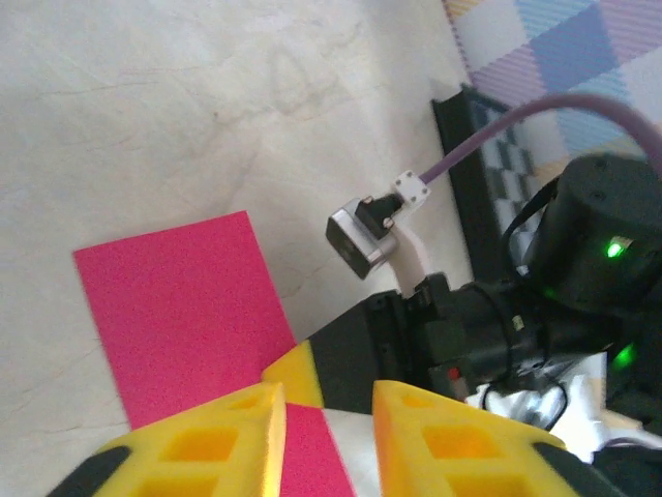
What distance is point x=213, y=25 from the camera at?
approx. 29.0 centimeters
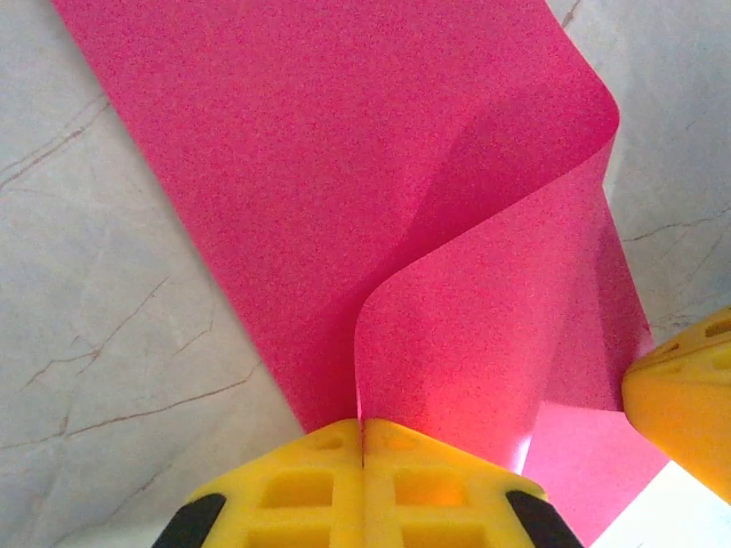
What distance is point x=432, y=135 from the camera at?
approx. 9.6 centimeters
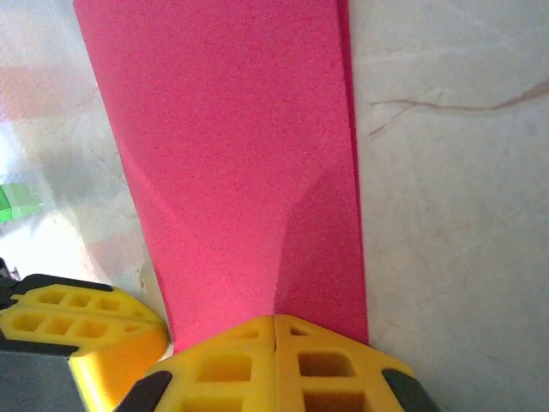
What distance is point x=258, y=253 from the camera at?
approx. 8.9 centimeters
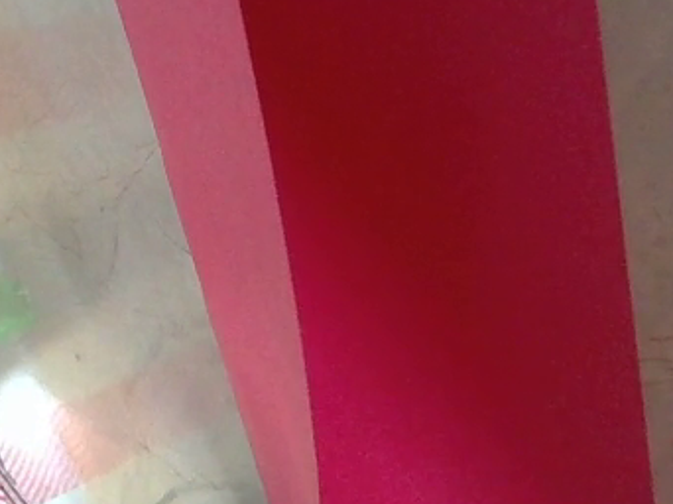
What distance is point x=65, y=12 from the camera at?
approx. 18.1 centimeters
